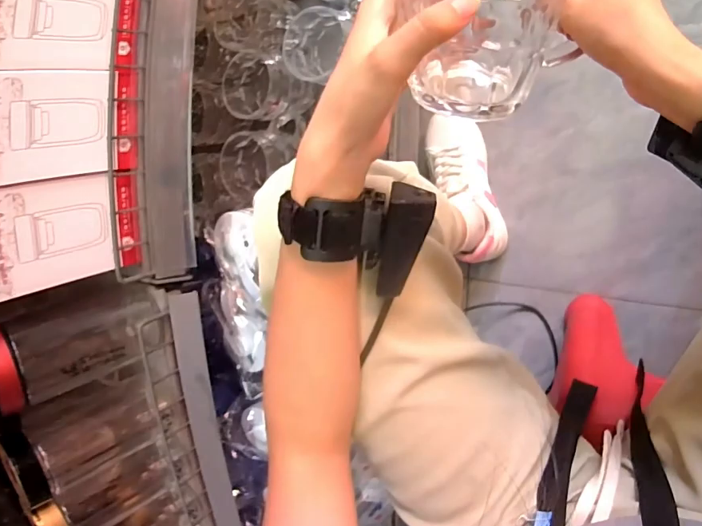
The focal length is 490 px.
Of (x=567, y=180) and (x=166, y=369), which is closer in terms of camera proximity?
(x=166, y=369)

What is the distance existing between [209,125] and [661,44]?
70.9cm

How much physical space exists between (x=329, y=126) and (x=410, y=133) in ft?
1.60

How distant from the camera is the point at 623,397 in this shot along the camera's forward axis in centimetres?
50.1

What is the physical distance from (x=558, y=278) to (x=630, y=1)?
65.5cm

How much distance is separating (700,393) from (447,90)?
31.9cm

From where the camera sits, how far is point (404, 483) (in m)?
0.39

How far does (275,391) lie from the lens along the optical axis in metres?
0.33

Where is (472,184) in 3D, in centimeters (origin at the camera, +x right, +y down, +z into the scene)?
(18.5, -12.0, 72.8)

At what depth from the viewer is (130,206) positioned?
1.333 feet

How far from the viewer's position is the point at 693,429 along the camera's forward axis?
31.1 cm

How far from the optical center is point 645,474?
348 millimetres

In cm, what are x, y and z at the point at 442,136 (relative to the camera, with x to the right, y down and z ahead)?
(14.9, -20.9, 78.5)

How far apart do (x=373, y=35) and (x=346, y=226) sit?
0.10 metres

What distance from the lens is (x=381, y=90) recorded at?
0.22 meters

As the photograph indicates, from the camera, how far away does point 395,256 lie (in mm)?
306

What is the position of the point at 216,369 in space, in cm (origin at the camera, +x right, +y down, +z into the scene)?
(-20.9, 16.3, 72.2)

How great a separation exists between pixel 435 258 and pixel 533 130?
1.591 feet

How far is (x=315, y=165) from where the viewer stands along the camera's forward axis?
25.7 centimetres
